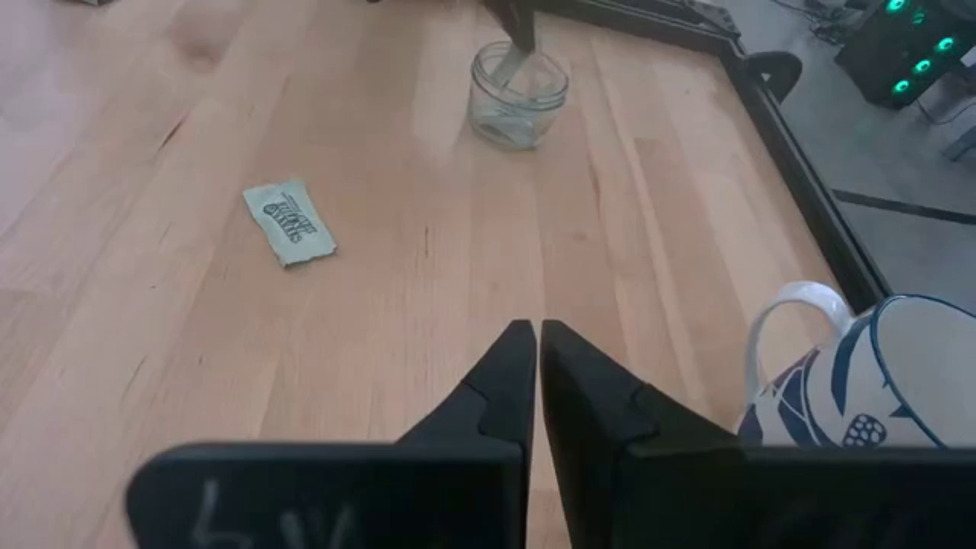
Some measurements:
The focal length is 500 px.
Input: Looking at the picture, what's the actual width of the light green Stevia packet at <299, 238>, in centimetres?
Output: Looks like 3.1 centimetres.
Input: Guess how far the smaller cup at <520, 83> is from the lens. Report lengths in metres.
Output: 0.359 metres or so.
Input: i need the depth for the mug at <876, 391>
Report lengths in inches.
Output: Roughly 7.2 inches from the viewpoint.
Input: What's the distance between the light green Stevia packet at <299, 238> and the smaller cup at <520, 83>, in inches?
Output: Around 7.6 inches, point to point.
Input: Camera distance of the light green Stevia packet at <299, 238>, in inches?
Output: Close to 11.1 inches.
